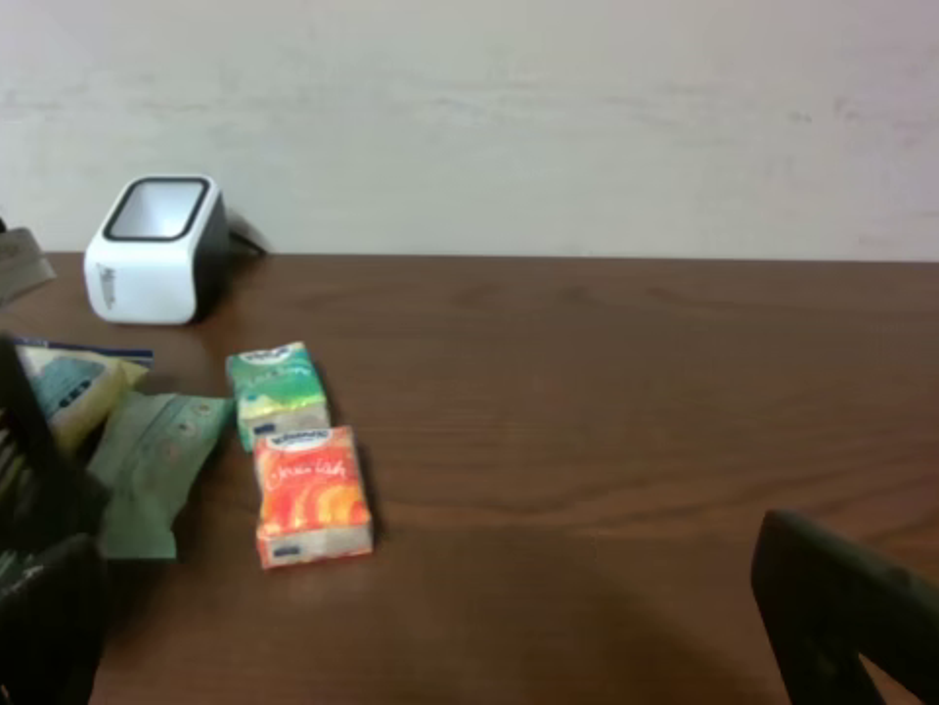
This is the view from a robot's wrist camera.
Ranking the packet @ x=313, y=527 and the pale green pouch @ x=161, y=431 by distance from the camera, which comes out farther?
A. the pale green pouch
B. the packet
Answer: A
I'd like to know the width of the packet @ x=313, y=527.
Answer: 0.05 metres
